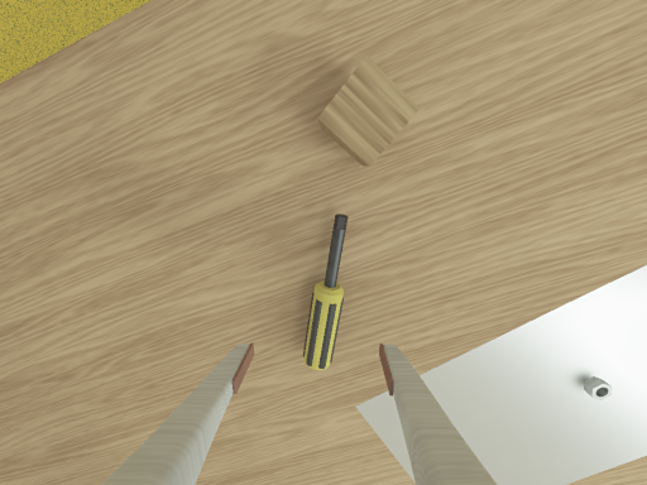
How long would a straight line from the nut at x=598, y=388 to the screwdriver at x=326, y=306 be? approx 25.1 cm
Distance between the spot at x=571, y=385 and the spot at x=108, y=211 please ~42.6 cm
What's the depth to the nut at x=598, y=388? 23.2 cm.
